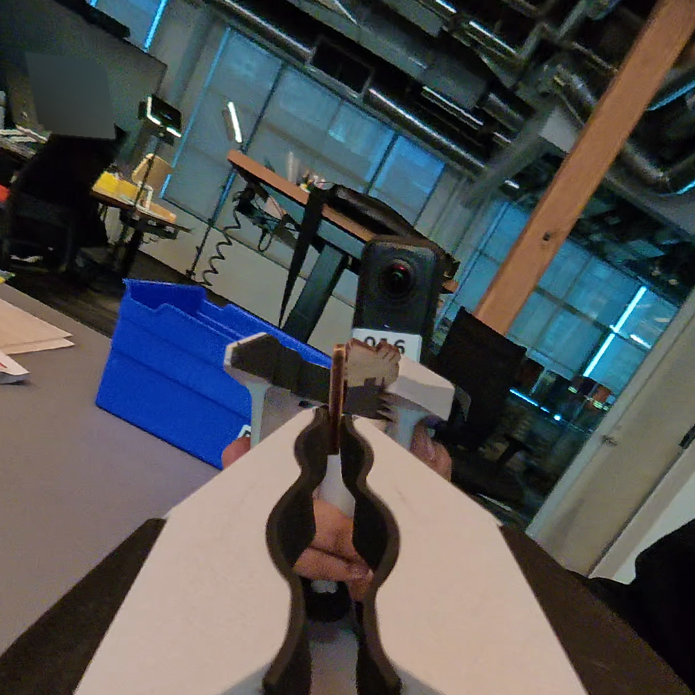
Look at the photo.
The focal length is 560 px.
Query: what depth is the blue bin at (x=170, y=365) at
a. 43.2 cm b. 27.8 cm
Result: a
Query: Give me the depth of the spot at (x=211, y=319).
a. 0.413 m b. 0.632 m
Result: b
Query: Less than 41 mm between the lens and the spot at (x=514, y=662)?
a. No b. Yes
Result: a
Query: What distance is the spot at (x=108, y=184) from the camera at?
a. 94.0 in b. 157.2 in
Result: b
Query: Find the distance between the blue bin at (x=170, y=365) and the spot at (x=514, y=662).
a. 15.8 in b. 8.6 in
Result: a
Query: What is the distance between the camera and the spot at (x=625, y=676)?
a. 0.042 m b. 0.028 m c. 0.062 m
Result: c
